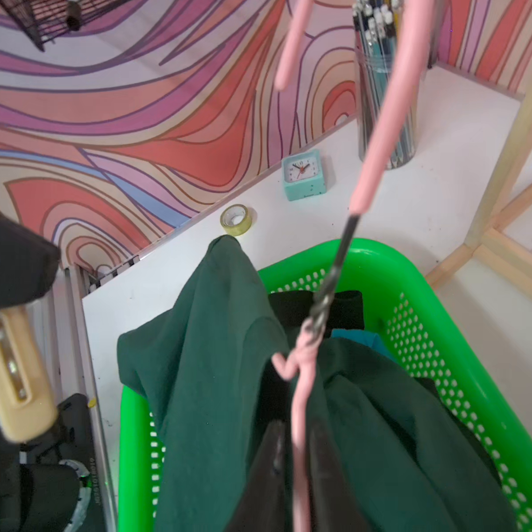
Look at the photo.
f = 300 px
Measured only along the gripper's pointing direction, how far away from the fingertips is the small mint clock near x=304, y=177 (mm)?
Approx. 373 millimeters
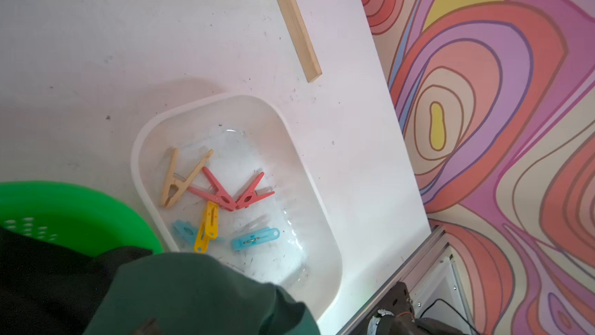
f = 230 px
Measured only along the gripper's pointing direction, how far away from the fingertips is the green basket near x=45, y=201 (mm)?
Approx. 54 millimeters
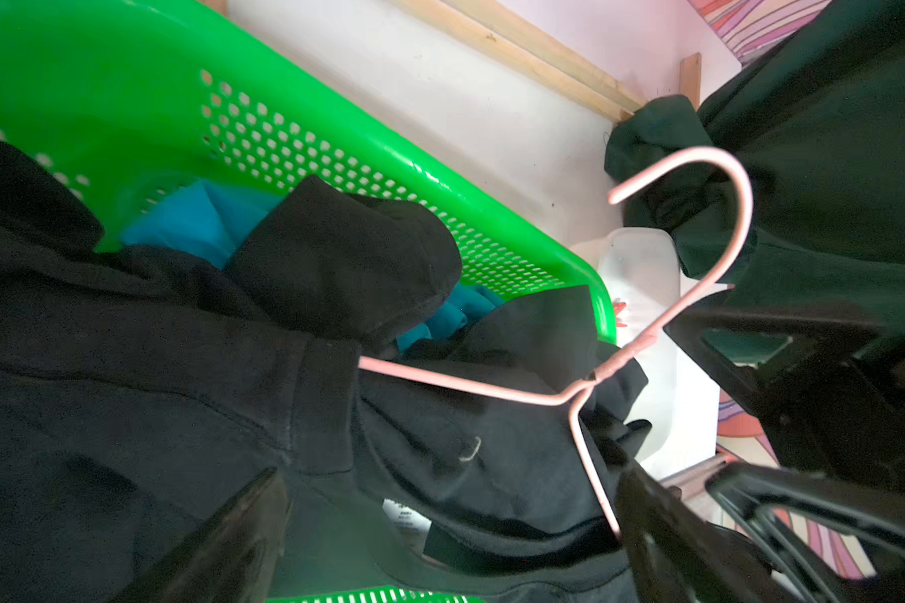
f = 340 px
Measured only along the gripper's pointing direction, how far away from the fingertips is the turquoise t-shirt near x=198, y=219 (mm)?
Approx. 85 millimeters
